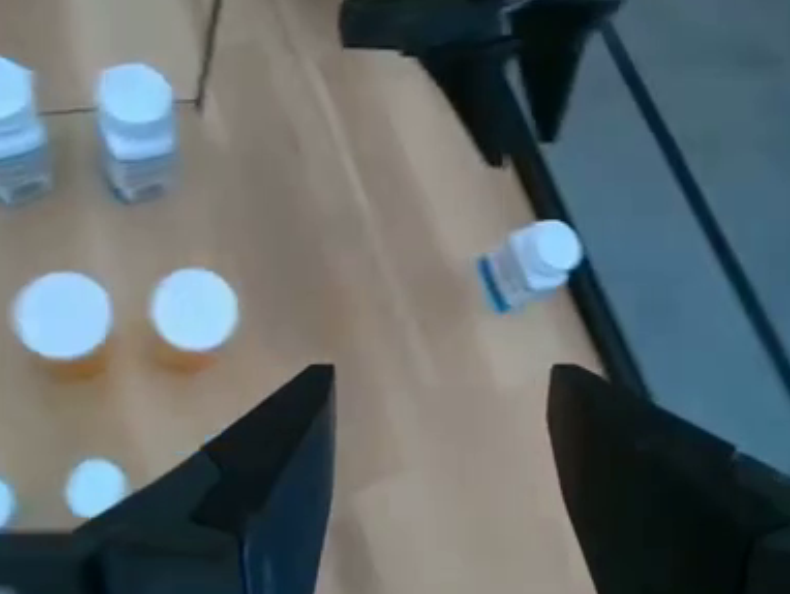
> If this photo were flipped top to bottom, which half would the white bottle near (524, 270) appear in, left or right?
right
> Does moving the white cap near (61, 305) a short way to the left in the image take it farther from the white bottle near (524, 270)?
yes
